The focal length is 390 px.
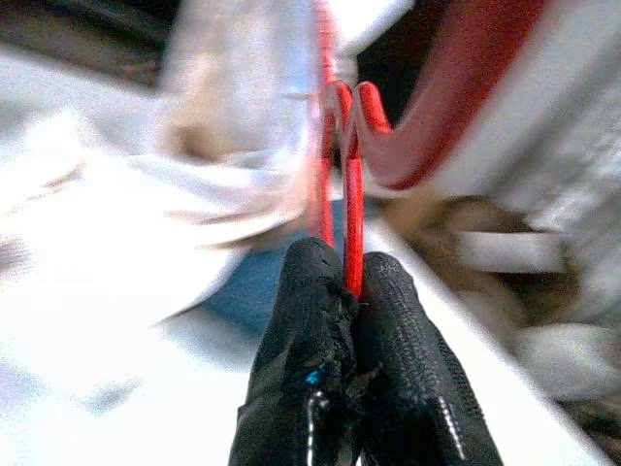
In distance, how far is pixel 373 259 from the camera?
8.4 centimetres

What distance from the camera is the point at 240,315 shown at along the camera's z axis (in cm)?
30.4

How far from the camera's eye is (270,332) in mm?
66

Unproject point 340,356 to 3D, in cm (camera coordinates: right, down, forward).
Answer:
(0.5, 1.9, 6.0)

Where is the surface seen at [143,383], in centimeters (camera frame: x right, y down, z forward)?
(-11.2, 10.3, 26.3)

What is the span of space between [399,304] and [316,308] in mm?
15

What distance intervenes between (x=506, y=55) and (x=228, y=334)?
12.49 inches

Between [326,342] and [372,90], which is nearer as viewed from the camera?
[326,342]

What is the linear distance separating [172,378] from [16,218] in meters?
0.147

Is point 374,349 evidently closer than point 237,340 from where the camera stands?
Yes

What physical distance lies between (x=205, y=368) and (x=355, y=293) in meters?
0.255

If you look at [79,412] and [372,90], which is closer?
[372,90]

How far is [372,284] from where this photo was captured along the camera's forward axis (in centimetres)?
7.6

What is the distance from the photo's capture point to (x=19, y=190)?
0.855ft

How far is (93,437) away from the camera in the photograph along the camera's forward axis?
0.225 m

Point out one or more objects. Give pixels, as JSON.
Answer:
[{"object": "hanger", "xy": [353, 204]}]

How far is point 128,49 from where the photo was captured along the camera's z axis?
97.7 centimetres

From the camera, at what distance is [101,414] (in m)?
0.236
